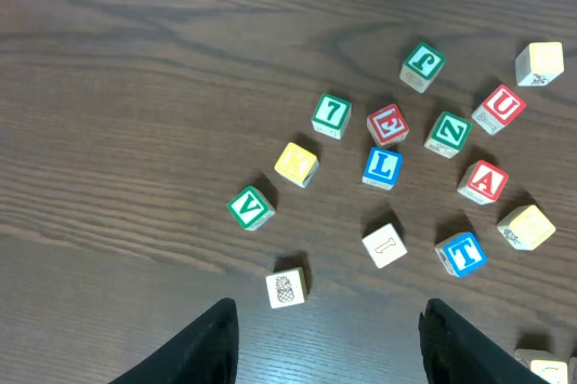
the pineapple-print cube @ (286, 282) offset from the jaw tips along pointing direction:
0.177 m
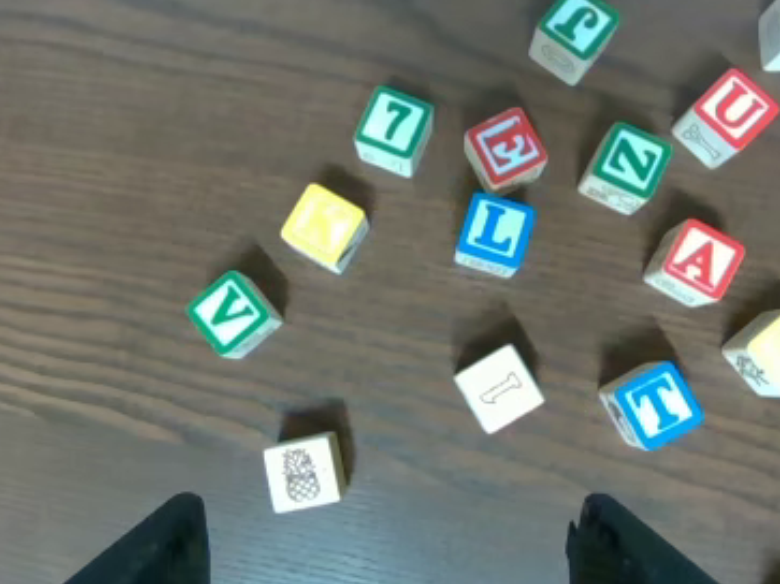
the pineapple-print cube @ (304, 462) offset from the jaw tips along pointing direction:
0.177 m
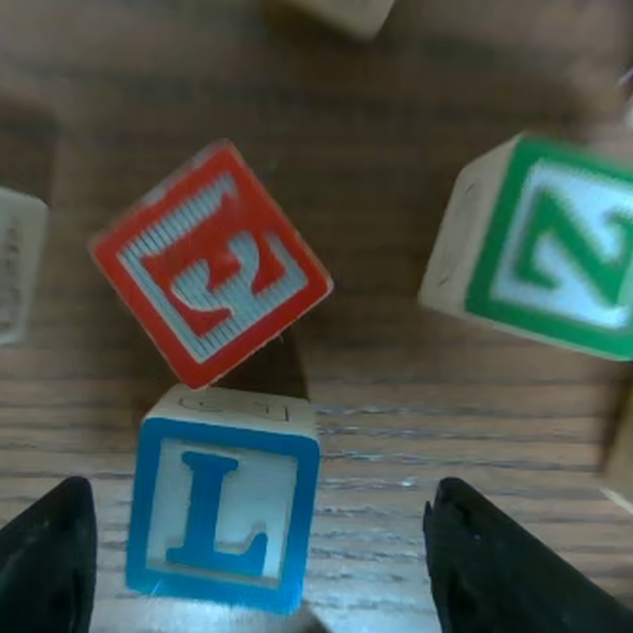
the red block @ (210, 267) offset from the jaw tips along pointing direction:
0.019 m
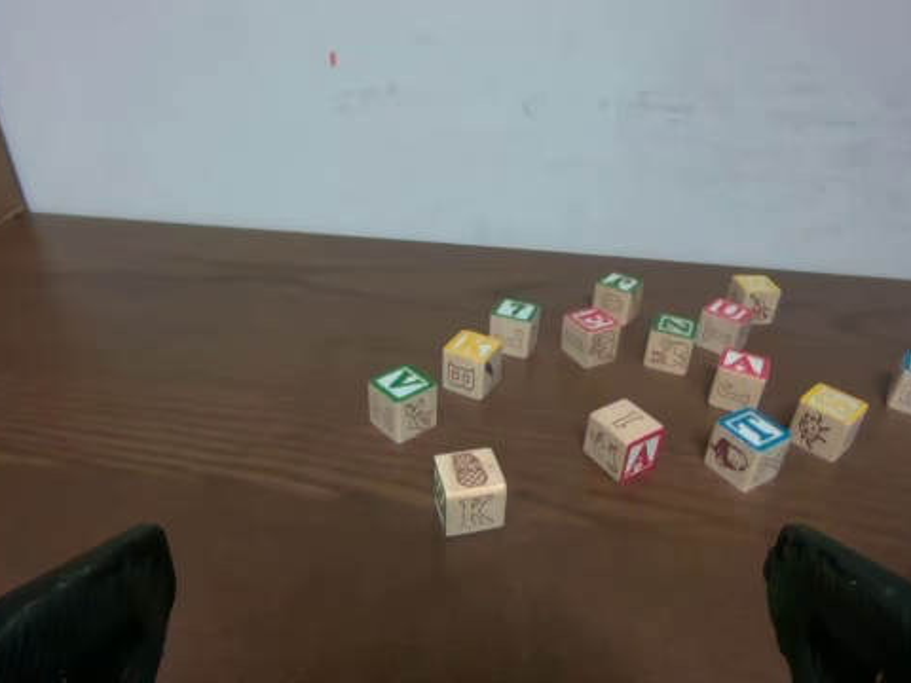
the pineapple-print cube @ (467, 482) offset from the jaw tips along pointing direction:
0.165 m
